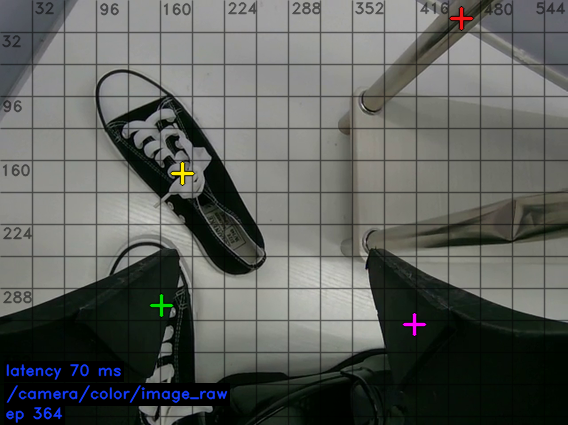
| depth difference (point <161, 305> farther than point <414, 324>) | 30 millimetres. |
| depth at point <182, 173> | 311 millimetres. |
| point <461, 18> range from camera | 245 millimetres. |
